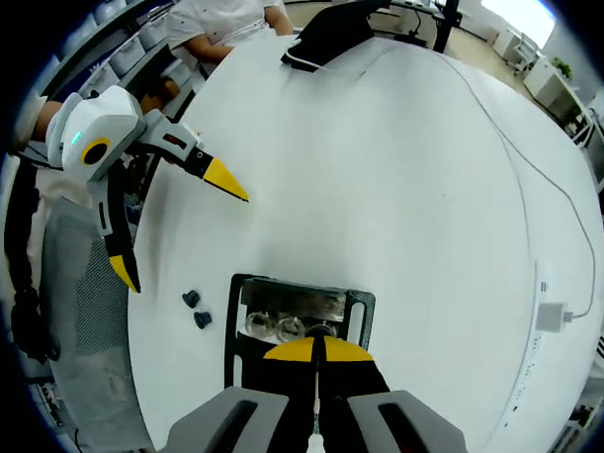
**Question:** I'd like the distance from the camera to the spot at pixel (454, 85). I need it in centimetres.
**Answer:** 23.6 centimetres from the camera.

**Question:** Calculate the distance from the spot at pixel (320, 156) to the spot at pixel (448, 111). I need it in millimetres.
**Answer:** approx 217 millimetres

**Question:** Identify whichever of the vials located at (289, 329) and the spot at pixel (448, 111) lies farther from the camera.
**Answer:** The farther one is the spot at pixel (448, 111).

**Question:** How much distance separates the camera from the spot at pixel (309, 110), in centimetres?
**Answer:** Somewhere near 24.3 centimetres.

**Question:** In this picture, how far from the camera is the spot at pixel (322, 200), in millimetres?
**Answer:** Depth: 207 millimetres.

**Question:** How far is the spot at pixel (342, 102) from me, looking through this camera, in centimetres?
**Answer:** I'd estimate 24.1 centimetres.

